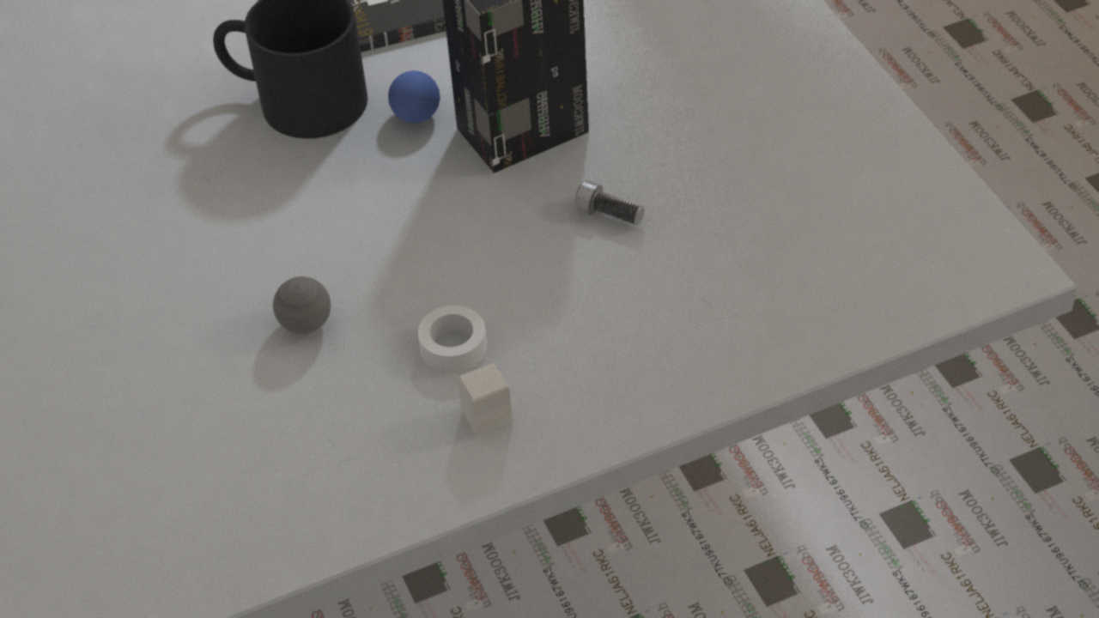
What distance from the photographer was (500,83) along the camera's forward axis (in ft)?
4.707

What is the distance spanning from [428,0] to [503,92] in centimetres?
21.9

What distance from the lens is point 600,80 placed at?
156.8cm

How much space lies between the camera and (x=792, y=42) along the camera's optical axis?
5.211 ft

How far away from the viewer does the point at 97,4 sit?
1.666 metres

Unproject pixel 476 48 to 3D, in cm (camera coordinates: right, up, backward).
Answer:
(-5.5, 19.7, -141.1)

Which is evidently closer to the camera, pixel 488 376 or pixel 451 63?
pixel 488 376

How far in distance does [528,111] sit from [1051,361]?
0.983 meters

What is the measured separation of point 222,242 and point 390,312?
0.157m

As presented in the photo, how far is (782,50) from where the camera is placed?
5.192 feet

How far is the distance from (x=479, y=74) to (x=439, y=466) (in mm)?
316

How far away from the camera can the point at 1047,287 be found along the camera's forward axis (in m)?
1.391

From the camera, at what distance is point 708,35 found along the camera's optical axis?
5.247 ft

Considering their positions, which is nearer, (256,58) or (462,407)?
(462,407)

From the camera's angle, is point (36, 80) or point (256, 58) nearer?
point (256, 58)

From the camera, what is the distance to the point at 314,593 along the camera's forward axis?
125.1 cm

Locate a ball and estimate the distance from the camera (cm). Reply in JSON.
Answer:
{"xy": [414, 96], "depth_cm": 151.1}

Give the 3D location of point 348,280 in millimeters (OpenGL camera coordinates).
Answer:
(-154, 22, -1428)
